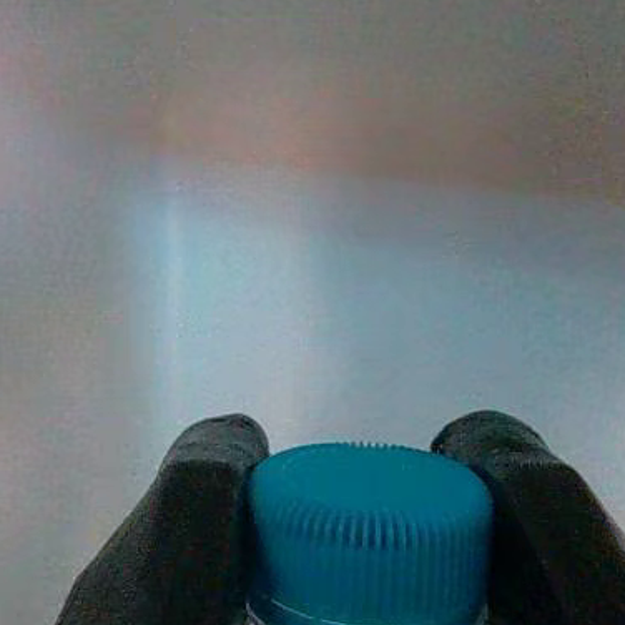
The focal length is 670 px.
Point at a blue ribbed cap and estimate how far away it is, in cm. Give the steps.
Location: (373, 532)
Edge pixels: (256, 554), (487, 554)
Span in pixels = 487 - 256 = 231 px
Actual span: about 2.5 cm
Distance from the camera = focal length * actual span / span in pixels = 670 * 2.5 / 231 = 7.3 cm
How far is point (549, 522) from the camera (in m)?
0.068
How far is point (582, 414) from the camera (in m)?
0.153
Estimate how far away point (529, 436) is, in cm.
8.9
